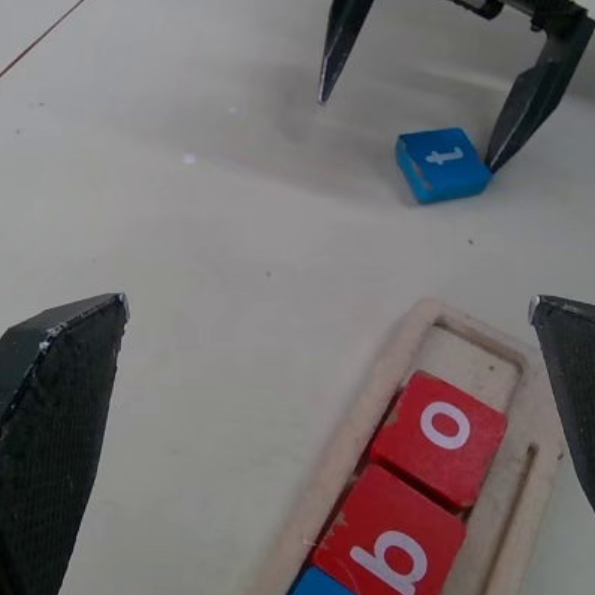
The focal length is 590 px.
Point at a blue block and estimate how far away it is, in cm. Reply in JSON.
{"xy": [441, 165], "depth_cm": 22.9}
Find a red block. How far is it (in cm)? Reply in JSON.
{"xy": [390, 543], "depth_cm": 15.1}
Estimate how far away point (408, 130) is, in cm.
24.7
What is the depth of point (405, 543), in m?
0.151
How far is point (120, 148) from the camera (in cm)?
23.0
